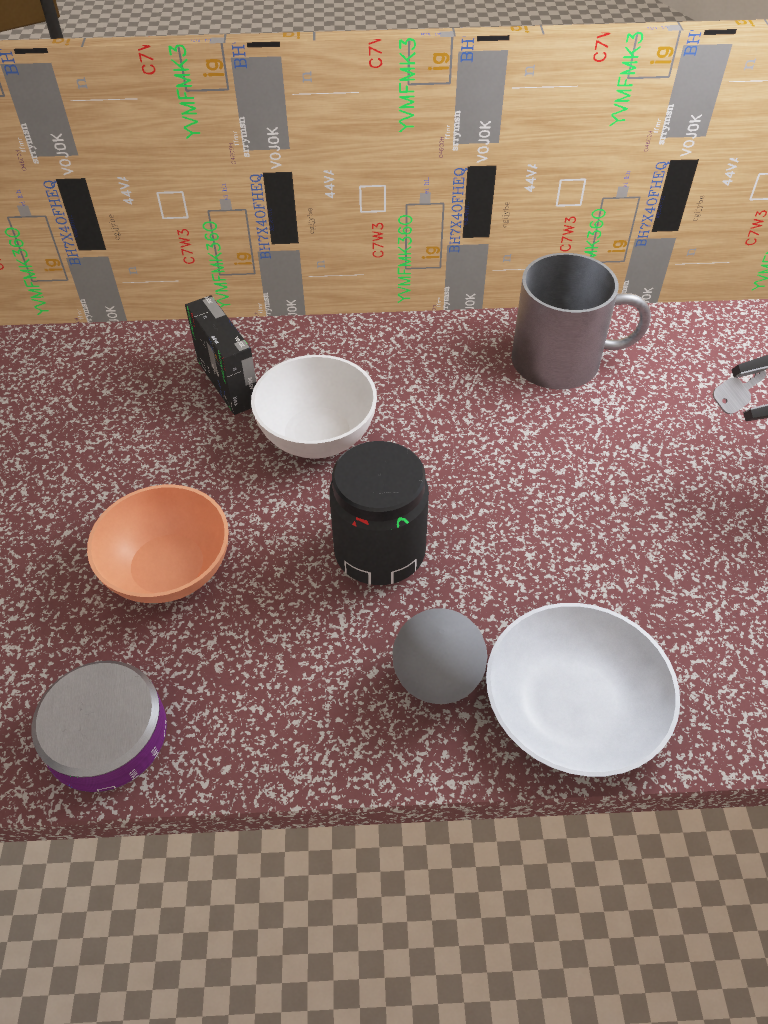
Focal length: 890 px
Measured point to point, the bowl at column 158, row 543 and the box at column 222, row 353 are 17 centimetres apart.
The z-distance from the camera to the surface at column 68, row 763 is 58 centimetres.
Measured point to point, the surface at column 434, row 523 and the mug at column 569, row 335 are 21 centimetres apart.
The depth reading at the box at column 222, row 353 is 77 centimetres.
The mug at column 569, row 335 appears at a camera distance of 79 centimetres.
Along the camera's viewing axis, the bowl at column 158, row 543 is 73 centimetres out.
